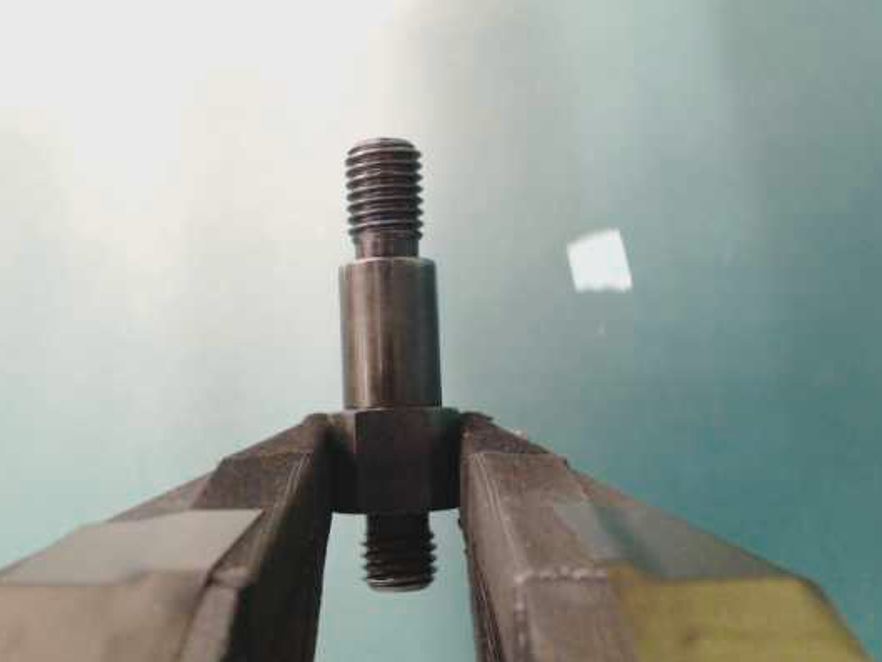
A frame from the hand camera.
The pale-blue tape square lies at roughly twenty-three centimetres from the camera.
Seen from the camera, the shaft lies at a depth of sixteen centimetres.
